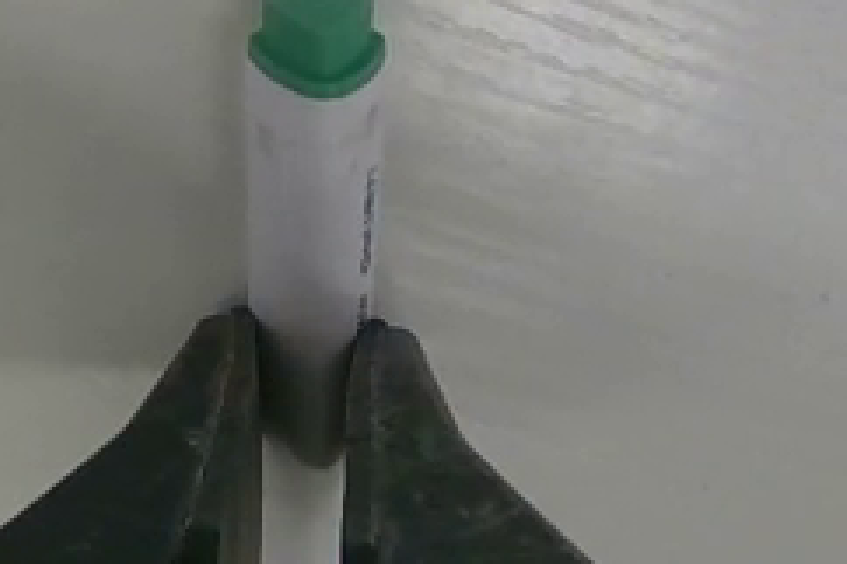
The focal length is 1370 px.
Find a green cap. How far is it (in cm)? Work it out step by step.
Pixel: (313, 43)
Edges: (253, 38), (379, 38)
Size in the image = 379 - 253 = 126 px
Real size ≈ 1.2 cm
Depth = focal length * real size / size in the image = 1370 * 1.2 / 126 = 13.0 cm
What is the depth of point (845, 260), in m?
0.15
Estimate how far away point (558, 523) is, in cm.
17.0
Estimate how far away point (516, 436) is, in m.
0.16
